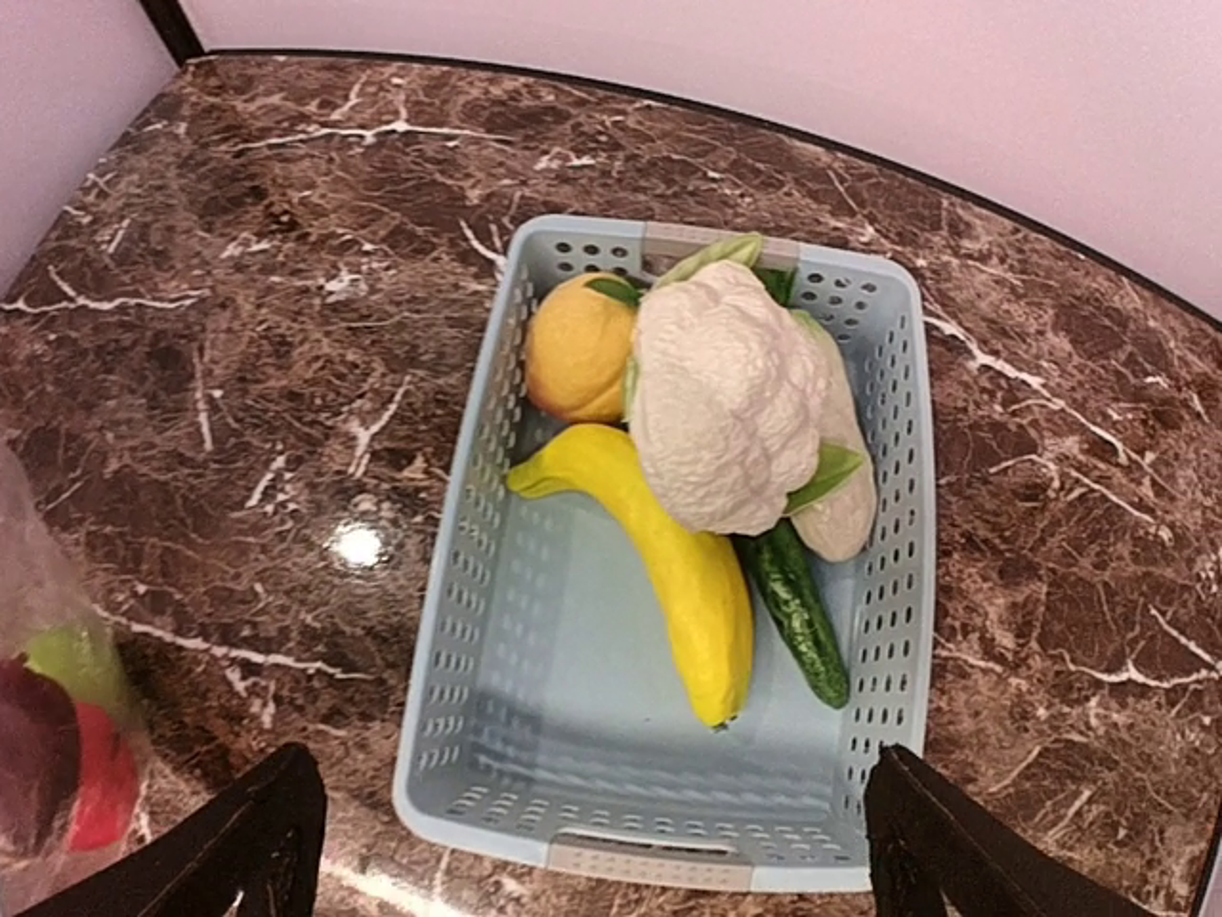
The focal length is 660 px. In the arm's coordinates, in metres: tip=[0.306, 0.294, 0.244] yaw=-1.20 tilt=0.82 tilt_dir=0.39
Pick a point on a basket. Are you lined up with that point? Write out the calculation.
Basket: at (558, 753)
Spot straight below the gripper: (606, 732)
Error right in the picture ≈ -0.025 m
Error up in the picture ≈ -0.011 m
Picture right, in the arm's axes = (cos(yaw), sin(yaw)) = (cos(-1.20), sin(-1.20)) = (0.362, -0.932)
Picture up, in the arm's axes = (-sin(yaw), cos(yaw)) = (0.932, 0.362)
Move = error right * picture right + error up * picture up = -0.025 * (0.362, -0.932) + (-0.011) * (0.932, 0.362) = (-0.019, 0.019) m
New position = tip + move = (0.306, 0.294) + (-0.019, 0.019) = (0.287, 0.313) m
Length of the move = sqrt((-0.019)^2 + 0.019^2) = 0.027 m
Lined up (within 0.02 m)? 0.027 >= 0.02, so no
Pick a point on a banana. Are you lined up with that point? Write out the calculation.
Banana: at (697, 581)
Spot straight below the gripper: (606, 732)
Error right in the picture ≈ 0.040 m
Error up in the picture ≈ 0.066 m
Picture right, in the arm's axes = (cos(yaw), sin(yaw)) = (cos(-1.20), sin(-1.20)) = (0.362, -0.932)
Picture up, in the arm's axes = (-sin(yaw), cos(yaw)) = (0.932, 0.362)
Move = error right * picture right + error up * picture up = 0.040 * (0.362, -0.932) + 0.066 * (0.932, 0.362) = (0.076, -0.013) m
New position = tip + move = (0.306, 0.294) + (0.076, -0.013) = (0.382, 0.281) m
Length of the move = sqrt(0.076^2 + (-0.013)^2) = 0.077 m
Lined up (within 0.02 m)? 0.077 >= 0.02, so no
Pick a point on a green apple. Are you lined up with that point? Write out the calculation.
Green apple: at (96, 673)
Spot straight below the gripper: (606, 732)
Error right in the picture ≈ -0.292 m
Error up in the picture ≈ 0.005 m
Picture right, in the arm's axes = (cos(yaw), sin(yaw)) = (cos(-1.20), sin(-1.20)) = (0.362, -0.932)
Picture up, in the arm's axes = (-sin(yaw), cos(yaw)) = (0.932, 0.362)
Move = error right * picture right + error up * picture up = -0.292 * (0.362, -0.932) + 0.005 * (0.932, 0.362) = (-0.101, 0.274) m
New position = tip + move = (0.306, 0.294) + (-0.101, 0.274) = (0.205, 0.568) m
Length of the move = sqrt((-0.101)^2 + 0.274^2) = 0.292 m
Lined up (within 0.02 m)? 0.292 >= 0.02, so no
